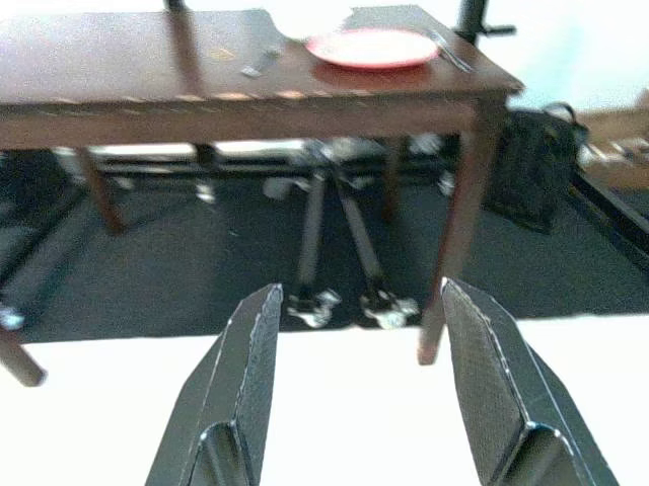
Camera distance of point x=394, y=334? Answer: Along the camera's viewing axis, point x=394, y=334 is 42.9 in out.
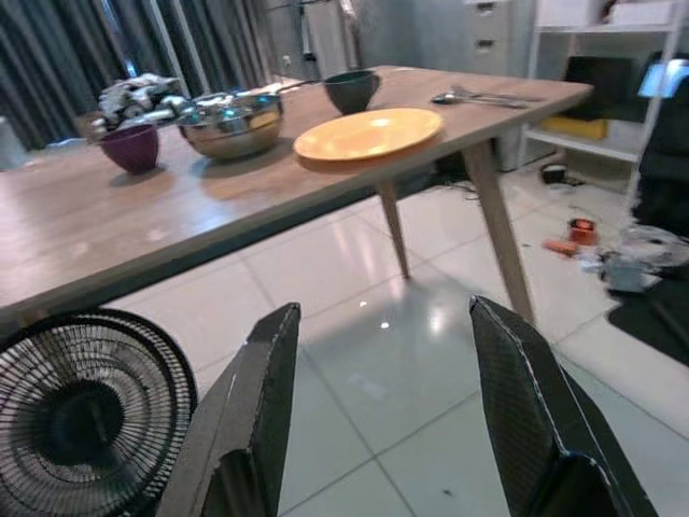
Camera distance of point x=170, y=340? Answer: Along the camera's viewing axis, point x=170, y=340 is 27.9 in out.
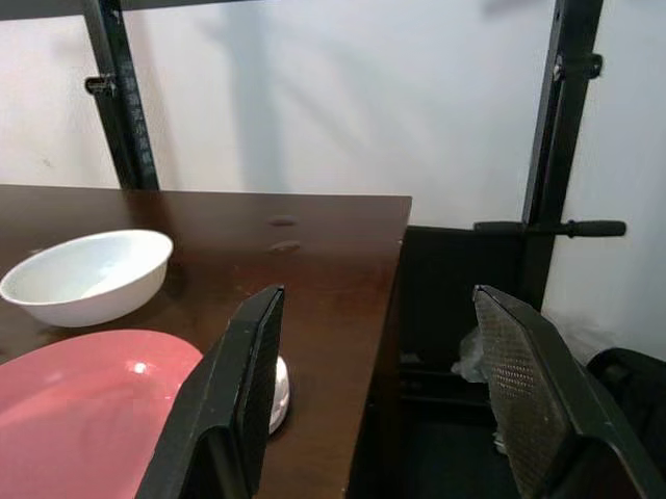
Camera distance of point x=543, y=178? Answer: Along the camera's viewing axis, point x=543, y=178 is 29.0 in out.
